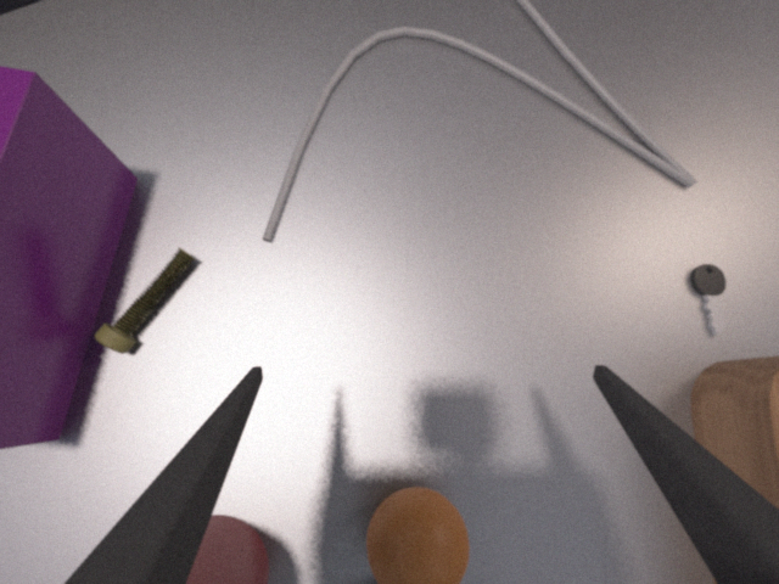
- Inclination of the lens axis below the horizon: 76°
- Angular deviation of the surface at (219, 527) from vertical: 0°
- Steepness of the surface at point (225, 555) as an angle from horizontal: 90°
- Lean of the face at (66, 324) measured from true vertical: 0°
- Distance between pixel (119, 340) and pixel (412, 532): 0.151 metres
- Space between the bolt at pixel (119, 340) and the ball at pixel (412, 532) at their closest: 0.134 metres
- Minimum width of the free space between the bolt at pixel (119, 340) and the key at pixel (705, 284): 0.269 metres
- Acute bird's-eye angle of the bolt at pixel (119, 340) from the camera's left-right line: 57°
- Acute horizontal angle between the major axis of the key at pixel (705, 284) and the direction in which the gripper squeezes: 82°
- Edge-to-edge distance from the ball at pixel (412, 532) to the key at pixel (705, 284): 0.172 metres
